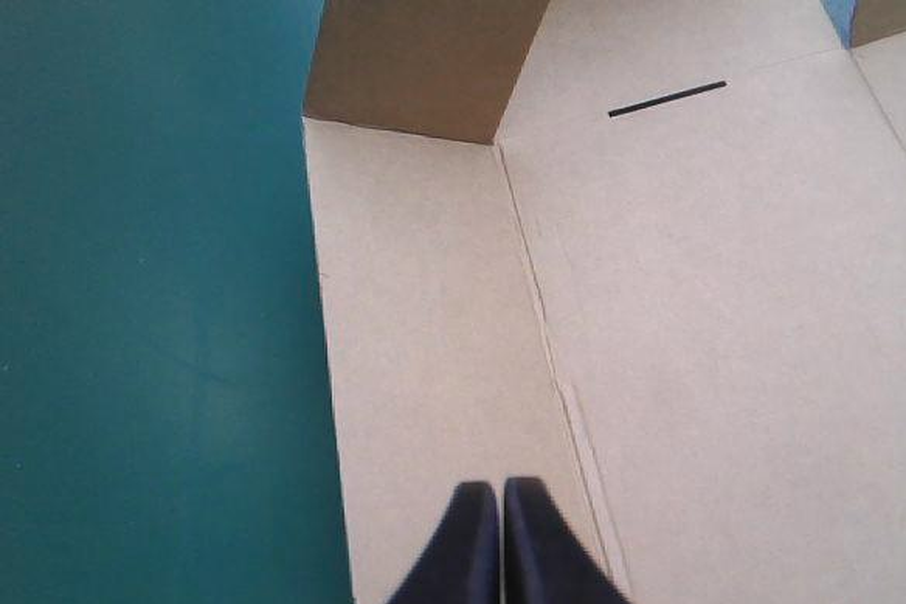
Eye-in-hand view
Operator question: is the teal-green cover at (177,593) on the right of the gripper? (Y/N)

N

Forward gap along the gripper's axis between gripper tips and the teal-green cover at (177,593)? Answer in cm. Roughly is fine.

17

